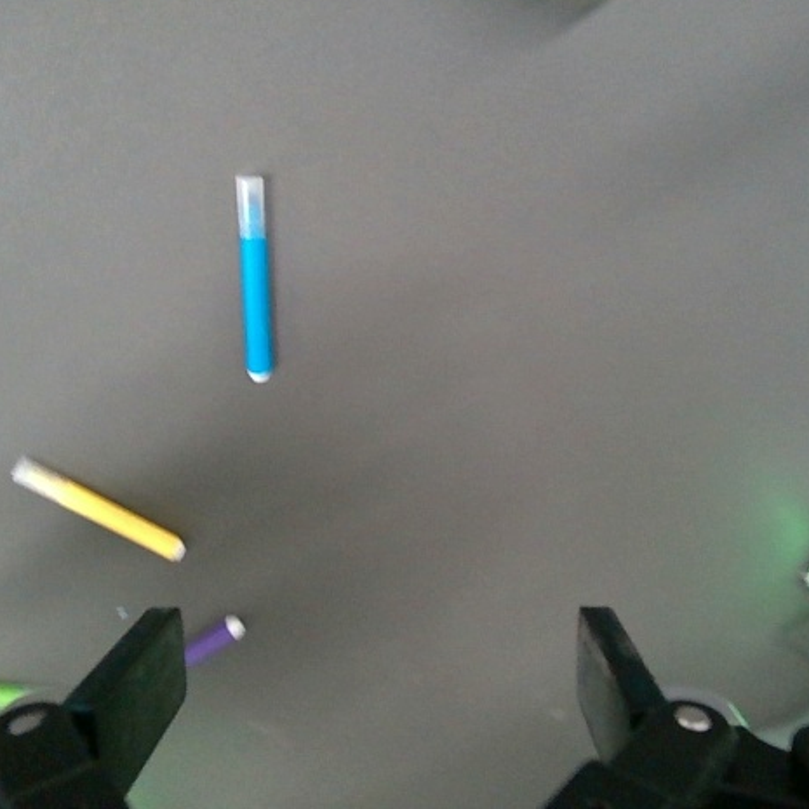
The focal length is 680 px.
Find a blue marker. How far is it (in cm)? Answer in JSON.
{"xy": [251, 187], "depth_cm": 39.5}
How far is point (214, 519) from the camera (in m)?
0.520
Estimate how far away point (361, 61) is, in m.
0.367
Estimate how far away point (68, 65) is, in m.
0.357
